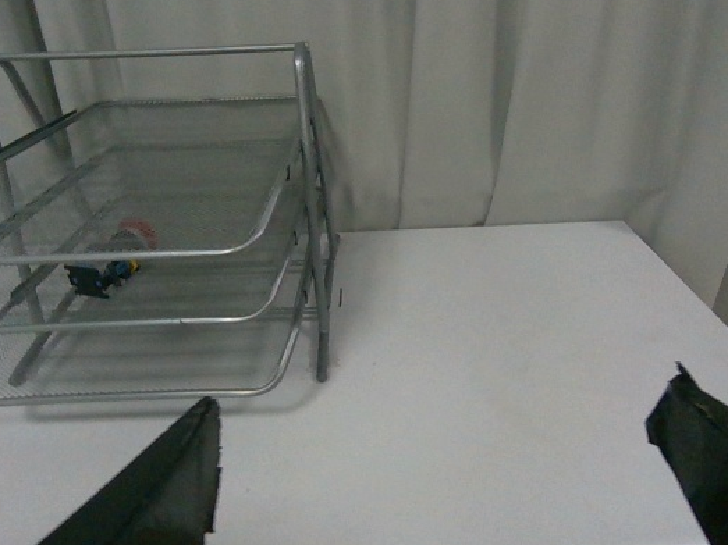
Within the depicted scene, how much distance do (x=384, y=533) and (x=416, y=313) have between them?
0.261 metres

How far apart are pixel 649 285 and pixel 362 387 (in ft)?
1.167

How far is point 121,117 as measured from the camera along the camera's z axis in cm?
64.7

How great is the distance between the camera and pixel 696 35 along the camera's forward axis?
604mm

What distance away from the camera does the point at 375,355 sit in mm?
532

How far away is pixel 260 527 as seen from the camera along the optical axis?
0.375 metres

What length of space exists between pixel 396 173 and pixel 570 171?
0.734 feet

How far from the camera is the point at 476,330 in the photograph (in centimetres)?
56.1

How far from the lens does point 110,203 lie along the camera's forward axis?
1.883 ft

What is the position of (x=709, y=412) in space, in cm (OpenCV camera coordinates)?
(5.5, 2.2, 8.6)

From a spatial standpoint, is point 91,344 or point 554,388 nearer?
point 554,388

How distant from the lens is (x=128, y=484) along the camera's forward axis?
0.076 meters

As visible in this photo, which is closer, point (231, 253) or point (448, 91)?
point (231, 253)

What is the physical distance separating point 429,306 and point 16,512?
402 mm

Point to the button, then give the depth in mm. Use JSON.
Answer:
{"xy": [99, 274], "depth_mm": 451}

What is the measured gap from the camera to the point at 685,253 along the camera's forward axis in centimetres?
69.8

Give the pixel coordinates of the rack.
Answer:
(304,184)

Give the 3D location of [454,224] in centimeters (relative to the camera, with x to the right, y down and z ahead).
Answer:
(12.3, -6.5, 75.3)

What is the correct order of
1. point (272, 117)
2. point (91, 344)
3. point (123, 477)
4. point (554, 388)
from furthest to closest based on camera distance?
1. point (272, 117)
2. point (91, 344)
3. point (554, 388)
4. point (123, 477)
